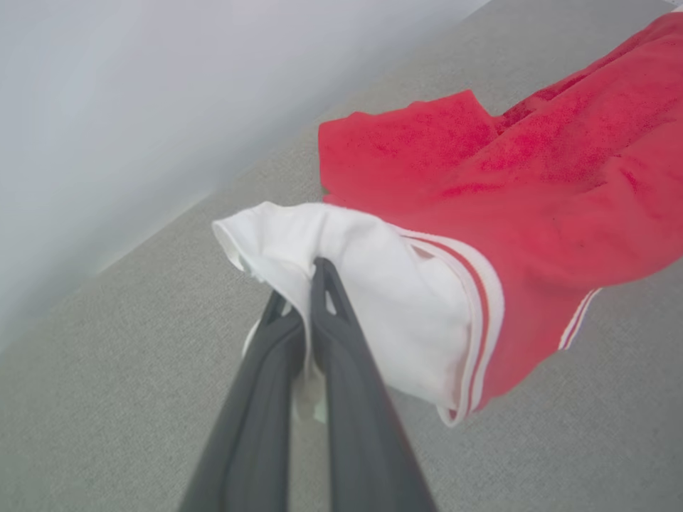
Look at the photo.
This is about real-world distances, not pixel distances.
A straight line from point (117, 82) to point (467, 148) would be 16.9in long.
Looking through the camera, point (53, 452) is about 12.2in away.
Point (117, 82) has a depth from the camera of 15.9in.
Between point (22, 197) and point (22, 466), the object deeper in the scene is point (22, 197).
